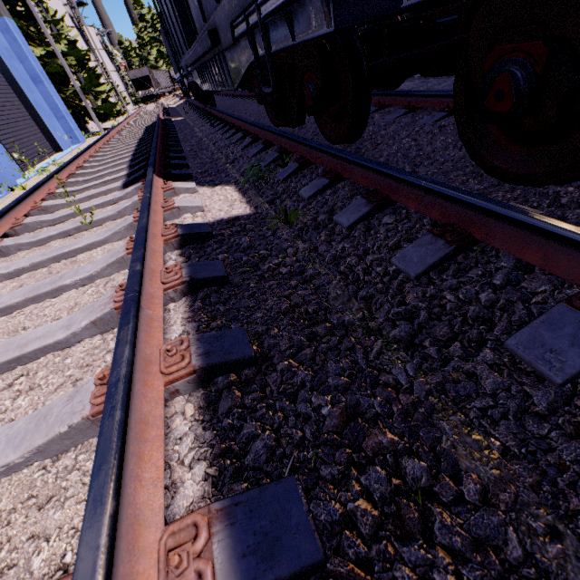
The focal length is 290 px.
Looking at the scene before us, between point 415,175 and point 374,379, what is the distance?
4.88 ft

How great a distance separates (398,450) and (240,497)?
559mm

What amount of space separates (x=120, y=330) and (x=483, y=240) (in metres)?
1.89

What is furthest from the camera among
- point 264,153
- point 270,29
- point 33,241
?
point 264,153

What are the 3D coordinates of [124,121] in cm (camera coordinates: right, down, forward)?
(-946, -962, 1659)

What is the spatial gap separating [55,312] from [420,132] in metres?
4.13

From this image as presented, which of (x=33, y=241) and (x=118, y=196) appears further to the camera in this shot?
(x=118, y=196)

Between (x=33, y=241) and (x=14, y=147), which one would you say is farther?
(x=14, y=147)

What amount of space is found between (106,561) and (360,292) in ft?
4.88

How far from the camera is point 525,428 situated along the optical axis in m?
1.00

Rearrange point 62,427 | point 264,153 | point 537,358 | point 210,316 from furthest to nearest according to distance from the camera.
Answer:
point 264,153 > point 210,316 > point 62,427 > point 537,358

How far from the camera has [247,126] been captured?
19.8ft

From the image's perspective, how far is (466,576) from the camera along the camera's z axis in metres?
0.77

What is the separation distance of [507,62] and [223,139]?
635cm

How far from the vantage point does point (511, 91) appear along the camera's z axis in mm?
1292

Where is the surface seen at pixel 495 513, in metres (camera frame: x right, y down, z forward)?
(0.61, 0.67, 0.87)

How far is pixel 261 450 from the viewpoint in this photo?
1056 mm

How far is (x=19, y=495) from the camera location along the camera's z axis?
1149mm

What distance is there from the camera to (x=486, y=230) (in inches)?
62.8

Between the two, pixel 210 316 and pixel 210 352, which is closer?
pixel 210 352

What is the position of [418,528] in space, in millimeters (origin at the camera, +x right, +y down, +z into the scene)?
(380, 707, 859)

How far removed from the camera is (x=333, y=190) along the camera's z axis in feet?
9.14

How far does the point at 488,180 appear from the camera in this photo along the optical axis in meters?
2.18
